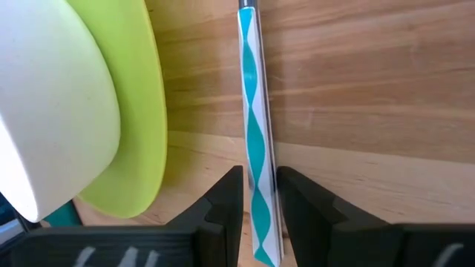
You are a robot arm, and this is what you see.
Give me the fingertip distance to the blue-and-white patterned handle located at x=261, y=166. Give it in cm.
Approximately 1.0 cm

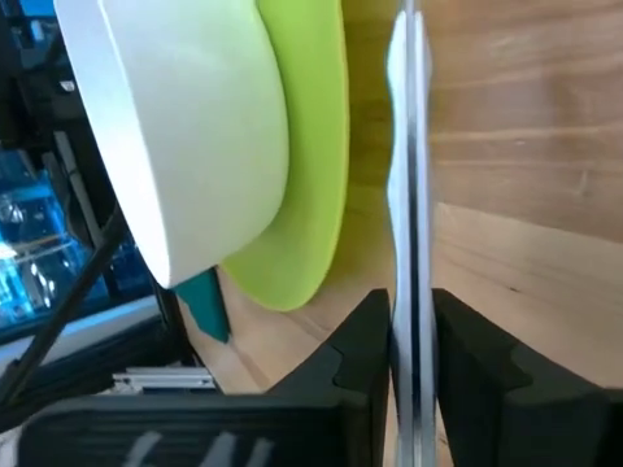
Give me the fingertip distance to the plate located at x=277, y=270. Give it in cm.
Approximately 13.0 cm

